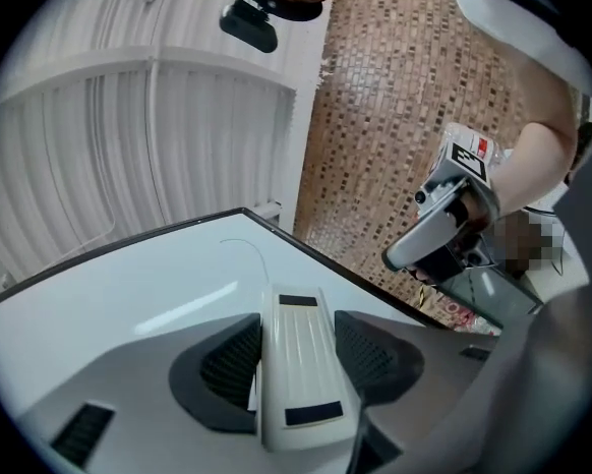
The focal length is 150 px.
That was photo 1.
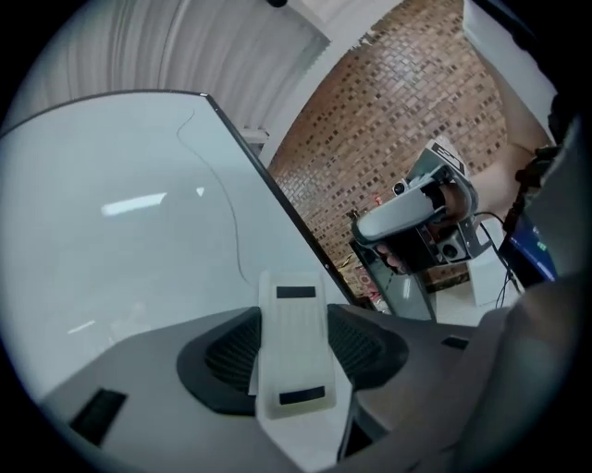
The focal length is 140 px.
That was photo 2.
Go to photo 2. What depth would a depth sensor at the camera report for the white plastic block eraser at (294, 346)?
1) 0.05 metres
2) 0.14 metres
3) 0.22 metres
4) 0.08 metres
4
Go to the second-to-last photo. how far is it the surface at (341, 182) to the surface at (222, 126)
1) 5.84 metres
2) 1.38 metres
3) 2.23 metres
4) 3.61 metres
2
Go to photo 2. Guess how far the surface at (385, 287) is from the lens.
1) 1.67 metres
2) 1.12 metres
2
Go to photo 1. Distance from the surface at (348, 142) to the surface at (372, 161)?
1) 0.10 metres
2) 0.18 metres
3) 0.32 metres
3
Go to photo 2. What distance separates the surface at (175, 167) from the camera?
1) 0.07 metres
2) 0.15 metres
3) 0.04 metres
2
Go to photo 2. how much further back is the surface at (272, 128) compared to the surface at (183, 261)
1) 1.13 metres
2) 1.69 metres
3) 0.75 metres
2
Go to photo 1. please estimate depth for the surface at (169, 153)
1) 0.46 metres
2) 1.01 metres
2
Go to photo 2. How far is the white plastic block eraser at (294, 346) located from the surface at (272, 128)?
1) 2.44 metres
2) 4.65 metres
1
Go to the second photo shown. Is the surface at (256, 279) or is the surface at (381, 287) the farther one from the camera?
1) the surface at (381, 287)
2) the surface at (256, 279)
1
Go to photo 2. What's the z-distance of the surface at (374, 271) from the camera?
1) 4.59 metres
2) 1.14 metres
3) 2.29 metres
2
